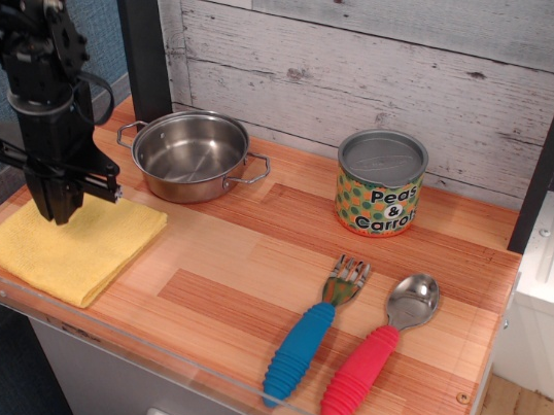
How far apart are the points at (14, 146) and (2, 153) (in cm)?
2.5
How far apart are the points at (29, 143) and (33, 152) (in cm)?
0.8
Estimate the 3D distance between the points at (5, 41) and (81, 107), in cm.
6.4
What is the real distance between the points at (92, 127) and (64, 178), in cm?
4.4
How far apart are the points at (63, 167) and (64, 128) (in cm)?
3.4
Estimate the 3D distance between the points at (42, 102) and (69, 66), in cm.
3.0
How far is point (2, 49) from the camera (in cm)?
38.2
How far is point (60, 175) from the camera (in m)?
0.440
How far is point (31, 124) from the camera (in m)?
0.409
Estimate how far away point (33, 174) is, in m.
0.443
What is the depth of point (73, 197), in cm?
45.2
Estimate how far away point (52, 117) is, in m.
0.396
